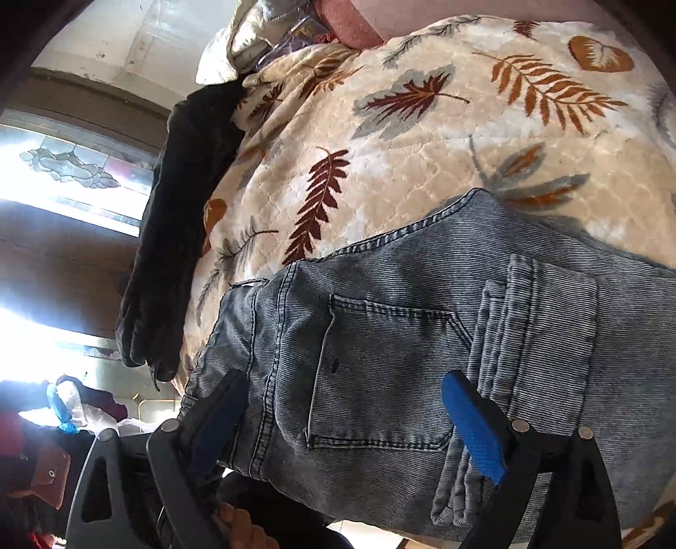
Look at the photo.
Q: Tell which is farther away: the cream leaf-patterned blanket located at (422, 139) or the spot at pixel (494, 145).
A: I'd go with the cream leaf-patterned blanket located at (422, 139).
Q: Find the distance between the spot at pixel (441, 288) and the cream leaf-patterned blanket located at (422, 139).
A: Around 15.6 centimetres, point to point.
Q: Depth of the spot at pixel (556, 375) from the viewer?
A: 10.8 centimetres or so.
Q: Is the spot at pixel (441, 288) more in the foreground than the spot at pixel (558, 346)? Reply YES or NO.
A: NO
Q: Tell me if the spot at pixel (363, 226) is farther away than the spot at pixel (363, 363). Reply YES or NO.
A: YES
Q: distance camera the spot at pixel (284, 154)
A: About 32.4 centimetres.
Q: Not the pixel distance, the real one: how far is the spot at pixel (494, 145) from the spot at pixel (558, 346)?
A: roughly 17.3 centimetres
